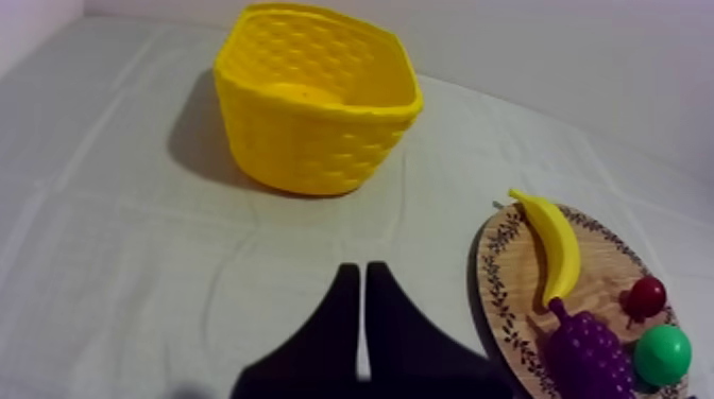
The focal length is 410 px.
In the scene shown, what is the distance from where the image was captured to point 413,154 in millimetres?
520

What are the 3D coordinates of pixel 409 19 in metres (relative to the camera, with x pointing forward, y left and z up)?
(0.618, -0.086, 0.298)

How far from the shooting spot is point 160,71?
505 mm

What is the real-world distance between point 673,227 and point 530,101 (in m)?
0.374

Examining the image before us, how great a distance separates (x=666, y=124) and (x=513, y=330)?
752 millimetres

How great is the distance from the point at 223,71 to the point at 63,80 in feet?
1.050

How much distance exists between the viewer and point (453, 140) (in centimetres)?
57.1

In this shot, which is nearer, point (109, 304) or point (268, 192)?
point (109, 304)

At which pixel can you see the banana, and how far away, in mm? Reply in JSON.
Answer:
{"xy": [555, 244], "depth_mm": 410}

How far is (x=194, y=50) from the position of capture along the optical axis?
1.846ft

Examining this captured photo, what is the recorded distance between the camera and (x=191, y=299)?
0.290m

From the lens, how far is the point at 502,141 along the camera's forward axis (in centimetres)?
60.8

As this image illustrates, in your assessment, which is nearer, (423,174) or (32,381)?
(32,381)

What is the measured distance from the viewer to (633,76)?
66.3 centimetres

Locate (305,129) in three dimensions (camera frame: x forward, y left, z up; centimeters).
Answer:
(33.3, 4.2, 6.0)

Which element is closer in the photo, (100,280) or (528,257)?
(100,280)

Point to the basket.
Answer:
(315, 98)

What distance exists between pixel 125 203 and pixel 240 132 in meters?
0.128

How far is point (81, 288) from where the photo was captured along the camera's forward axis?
10.34 inches
